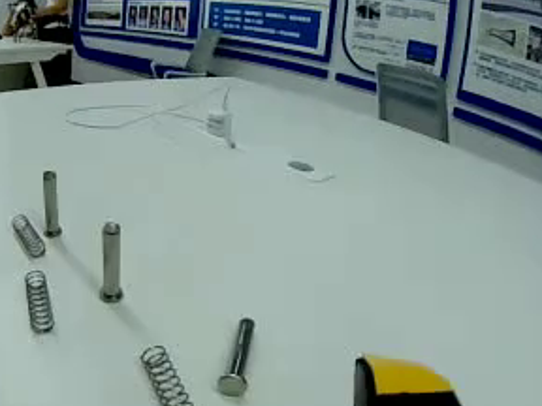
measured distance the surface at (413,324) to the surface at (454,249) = 17.4 centimetres
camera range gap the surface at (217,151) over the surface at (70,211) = 24.5 centimetres
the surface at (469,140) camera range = 197.6 centimetres
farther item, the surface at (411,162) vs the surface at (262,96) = the surface at (262,96)
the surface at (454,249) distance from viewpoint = 43.3 centimetres
